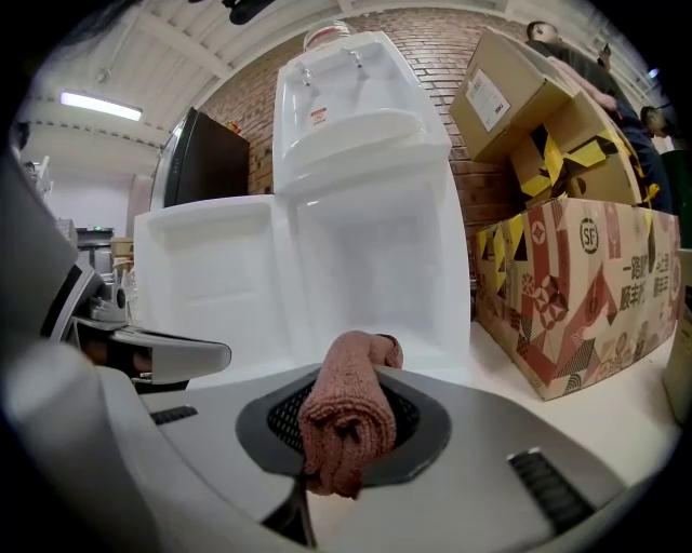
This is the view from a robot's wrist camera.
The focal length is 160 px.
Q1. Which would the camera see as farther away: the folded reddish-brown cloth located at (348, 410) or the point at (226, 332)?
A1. the point at (226, 332)

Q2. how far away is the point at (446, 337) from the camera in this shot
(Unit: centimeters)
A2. 23.4 centimeters

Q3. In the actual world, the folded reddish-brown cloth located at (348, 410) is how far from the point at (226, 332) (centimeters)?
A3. 32.2 centimeters

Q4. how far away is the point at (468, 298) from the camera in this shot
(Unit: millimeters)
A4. 215 millimeters

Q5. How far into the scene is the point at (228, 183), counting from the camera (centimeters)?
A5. 62.2 centimeters

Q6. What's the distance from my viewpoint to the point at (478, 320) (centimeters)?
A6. 46.8 centimeters

